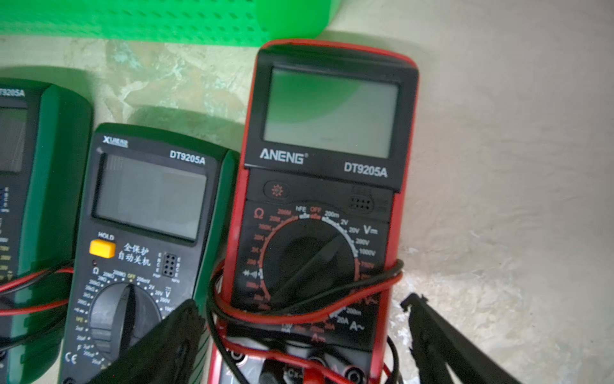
### How far are the fingers' ends from the green multimeter at (156, 203) in mm?
Around 98 mm to the green multimeter at (156, 203).

### Tell the distance of the fingers tips to the red multimeter at (318, 208). Answer in mm.
The red multimeter at (318, 208) is 45 mm away.

### How does the arm need to move the fingertips, in the gripper frame, to reach the bright green basket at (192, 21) in mm?
That's 62 mm left, 113 mm up and 81 mm forward.

